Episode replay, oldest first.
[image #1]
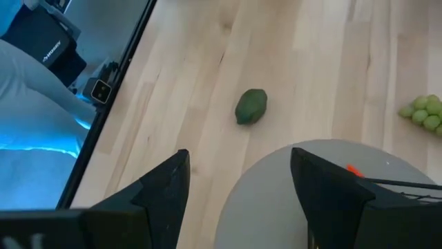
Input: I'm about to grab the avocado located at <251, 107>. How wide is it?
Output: 5.4 cm
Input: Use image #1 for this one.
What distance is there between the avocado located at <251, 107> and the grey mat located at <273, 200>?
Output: 16.2 cm
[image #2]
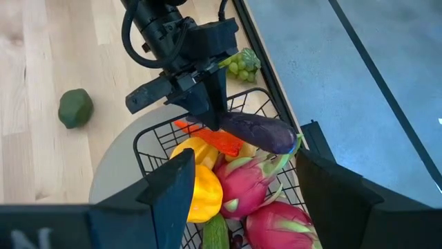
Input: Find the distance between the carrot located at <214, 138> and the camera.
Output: 36.7 cm
